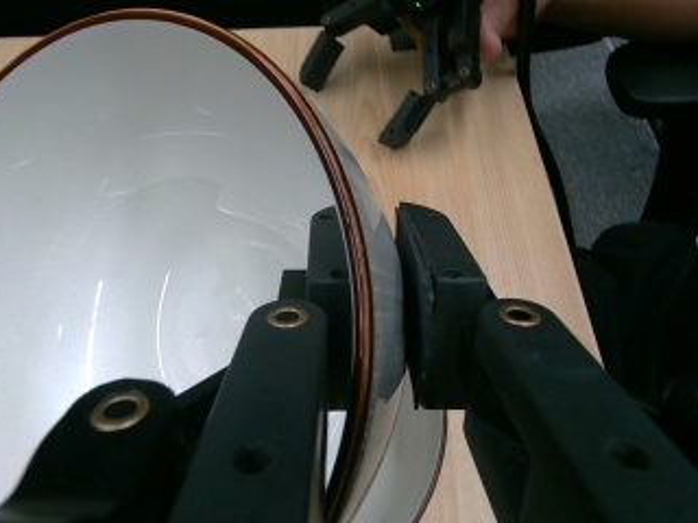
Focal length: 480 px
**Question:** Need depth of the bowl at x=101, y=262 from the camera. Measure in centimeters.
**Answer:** 16.2 centimeters.

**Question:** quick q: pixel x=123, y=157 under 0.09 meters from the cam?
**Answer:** No.

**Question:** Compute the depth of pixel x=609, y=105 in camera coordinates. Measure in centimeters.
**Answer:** 117.9 centimeters.

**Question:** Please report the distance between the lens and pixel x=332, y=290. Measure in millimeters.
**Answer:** 81 millimeters.

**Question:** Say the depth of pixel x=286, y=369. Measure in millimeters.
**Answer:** 64 millimeters.

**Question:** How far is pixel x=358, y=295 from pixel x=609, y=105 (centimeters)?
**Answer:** 133.7 centimeters.

